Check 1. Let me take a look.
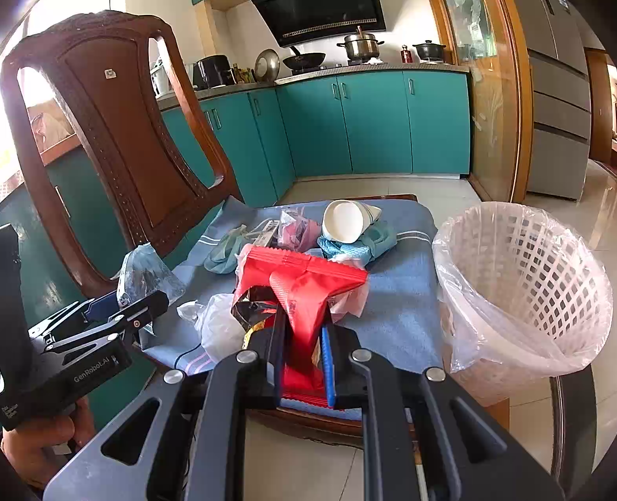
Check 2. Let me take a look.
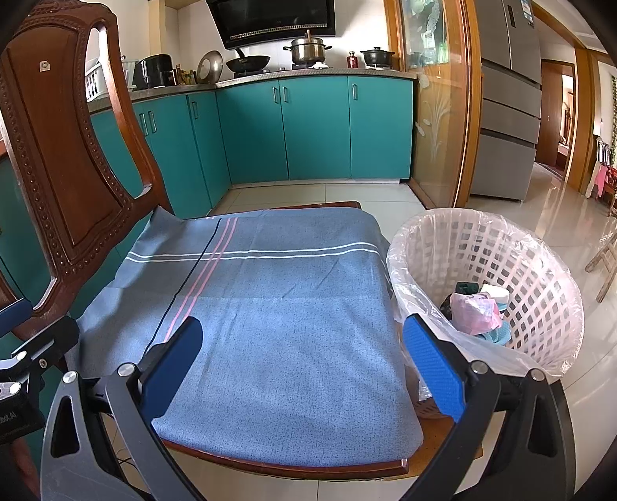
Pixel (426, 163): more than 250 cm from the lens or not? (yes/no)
no
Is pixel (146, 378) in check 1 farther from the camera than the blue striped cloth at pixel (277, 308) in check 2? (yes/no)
yes
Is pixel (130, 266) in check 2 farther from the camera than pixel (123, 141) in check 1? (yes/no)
yes
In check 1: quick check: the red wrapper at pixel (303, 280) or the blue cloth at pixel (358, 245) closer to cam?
the red wrapper
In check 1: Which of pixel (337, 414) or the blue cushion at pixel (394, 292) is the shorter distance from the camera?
pixel (337, 414)
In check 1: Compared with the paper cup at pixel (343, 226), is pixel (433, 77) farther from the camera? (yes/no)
yes
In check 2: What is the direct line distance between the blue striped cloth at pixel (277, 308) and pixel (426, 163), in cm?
~136 cm
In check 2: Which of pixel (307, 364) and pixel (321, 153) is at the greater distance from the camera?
pixel (321, 153)
